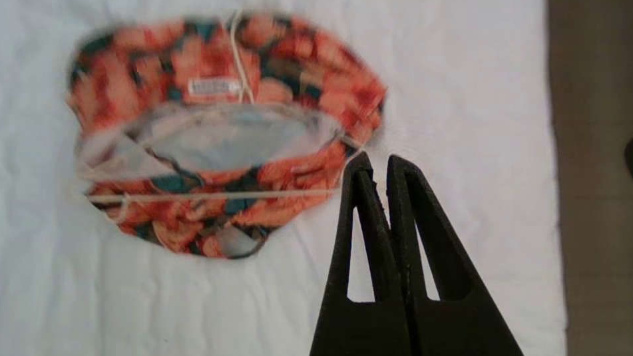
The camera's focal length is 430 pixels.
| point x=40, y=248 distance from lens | 546 millimeters. |
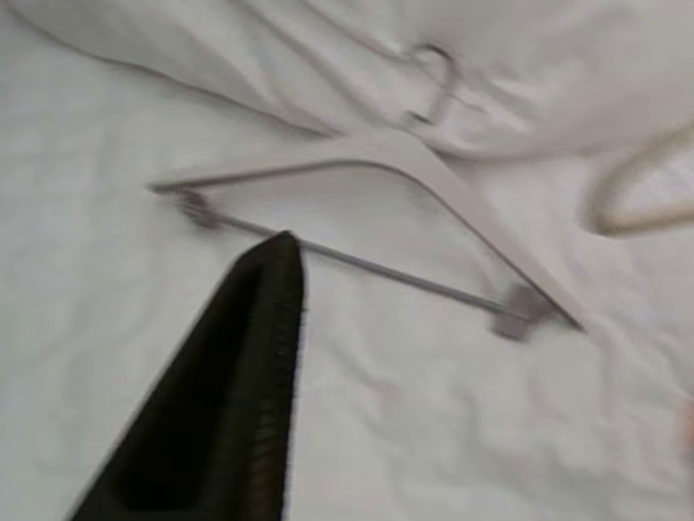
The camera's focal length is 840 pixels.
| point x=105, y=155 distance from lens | 946 millimeters. |
